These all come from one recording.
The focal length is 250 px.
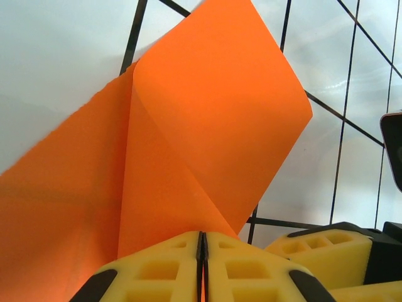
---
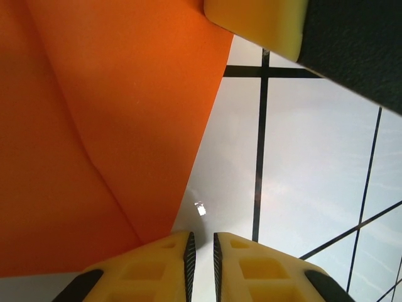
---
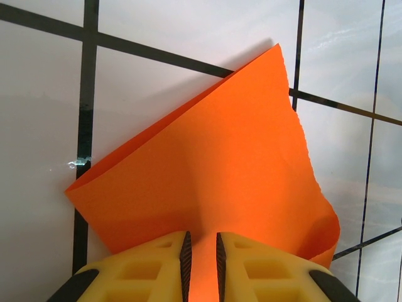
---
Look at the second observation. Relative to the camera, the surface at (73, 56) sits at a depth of 6.1 cm.
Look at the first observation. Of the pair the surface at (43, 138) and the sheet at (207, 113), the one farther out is the sheet at (207, 113).
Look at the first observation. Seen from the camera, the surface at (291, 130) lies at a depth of 17.9 cm.
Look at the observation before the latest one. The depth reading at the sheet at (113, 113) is 6.9 cm.
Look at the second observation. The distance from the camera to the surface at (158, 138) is 7.8 cm.
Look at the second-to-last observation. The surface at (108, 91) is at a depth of 6.7 cm.
